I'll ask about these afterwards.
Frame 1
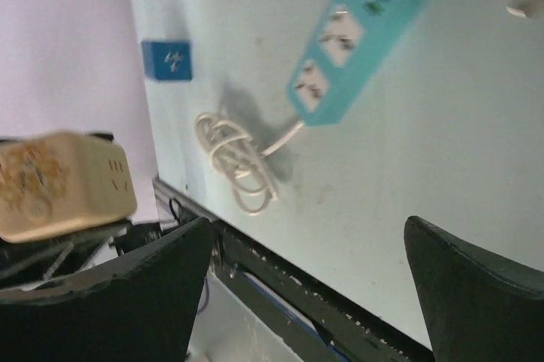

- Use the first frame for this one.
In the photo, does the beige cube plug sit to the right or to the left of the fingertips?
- left
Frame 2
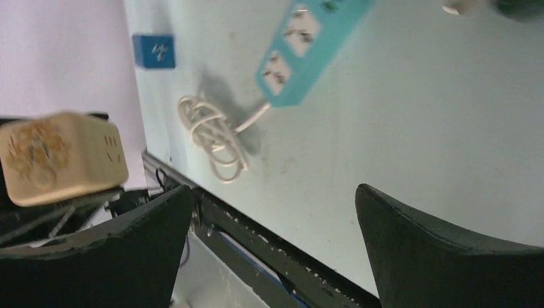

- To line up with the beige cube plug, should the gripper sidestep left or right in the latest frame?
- left
